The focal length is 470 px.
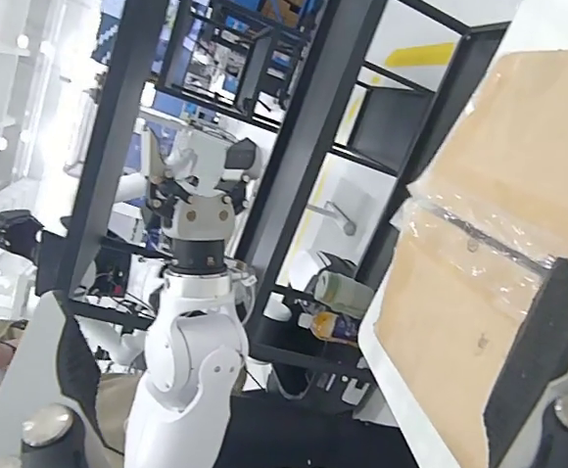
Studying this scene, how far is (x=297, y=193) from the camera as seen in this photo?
81.6 cm

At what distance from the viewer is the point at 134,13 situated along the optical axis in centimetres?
70.3

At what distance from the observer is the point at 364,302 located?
3.611 ft

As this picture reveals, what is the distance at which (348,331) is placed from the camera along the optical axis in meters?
1.021

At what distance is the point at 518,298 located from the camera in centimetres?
25.3

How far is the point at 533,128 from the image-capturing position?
0.912ft

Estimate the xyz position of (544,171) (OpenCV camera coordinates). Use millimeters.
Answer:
(148, -34, 259)

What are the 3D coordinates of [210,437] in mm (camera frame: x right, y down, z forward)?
(-84, 229, 530)

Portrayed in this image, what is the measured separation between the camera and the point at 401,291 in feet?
1.220

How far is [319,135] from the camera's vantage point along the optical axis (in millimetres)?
791

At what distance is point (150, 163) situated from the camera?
0.483 meters
